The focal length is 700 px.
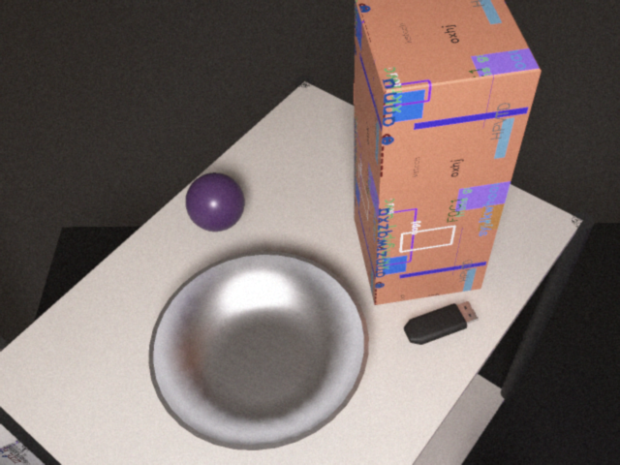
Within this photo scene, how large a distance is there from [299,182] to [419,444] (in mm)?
219

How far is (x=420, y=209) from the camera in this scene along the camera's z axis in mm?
394

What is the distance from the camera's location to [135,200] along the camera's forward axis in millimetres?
2021

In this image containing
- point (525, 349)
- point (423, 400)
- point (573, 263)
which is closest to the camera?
point (423, 400)

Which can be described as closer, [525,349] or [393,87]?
[393,87]

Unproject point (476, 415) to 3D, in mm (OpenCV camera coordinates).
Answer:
(175, 193, 740)

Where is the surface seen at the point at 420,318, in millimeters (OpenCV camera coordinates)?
(72, 56, 457)

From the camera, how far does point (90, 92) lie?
7.561ft

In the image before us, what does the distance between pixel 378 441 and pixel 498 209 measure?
0.15 meters

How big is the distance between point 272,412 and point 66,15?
2.48 m

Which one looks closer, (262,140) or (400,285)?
(400,285)

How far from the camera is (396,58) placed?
332 mm

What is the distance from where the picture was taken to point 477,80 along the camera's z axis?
0.32 metres

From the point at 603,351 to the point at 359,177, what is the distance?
1.565ft

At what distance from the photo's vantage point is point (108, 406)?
44.0 cm

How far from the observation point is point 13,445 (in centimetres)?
60.2

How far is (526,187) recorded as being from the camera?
197.5 centimetres
